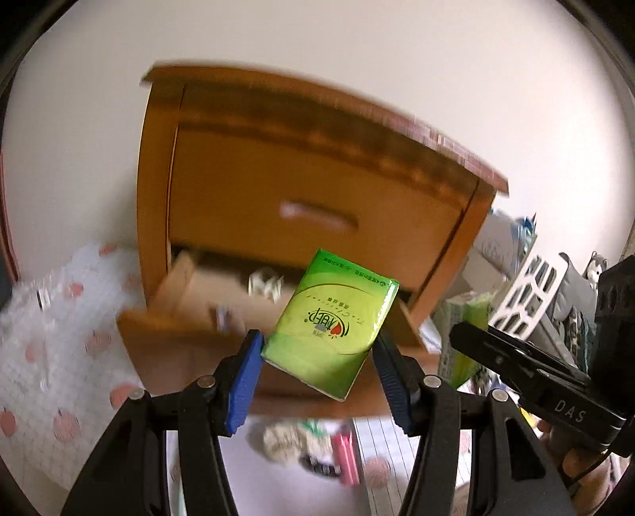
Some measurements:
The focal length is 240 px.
I need to know: is the spot at [269, 195] nearer the camera than the spot at [212, 108] is? Return a boolean.
False
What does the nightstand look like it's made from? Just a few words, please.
brown varnished wood
For this image, determine the depth of the spot at [416, 397].
7.4 cm
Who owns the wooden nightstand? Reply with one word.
Unknown
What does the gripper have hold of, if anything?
a green packet
Could you estimate how far the spot at [262, 440] is from the camera?
34.4 cm
I'd like the distance from the camera to the green tissue pack at [330, 322].
11.4 cm
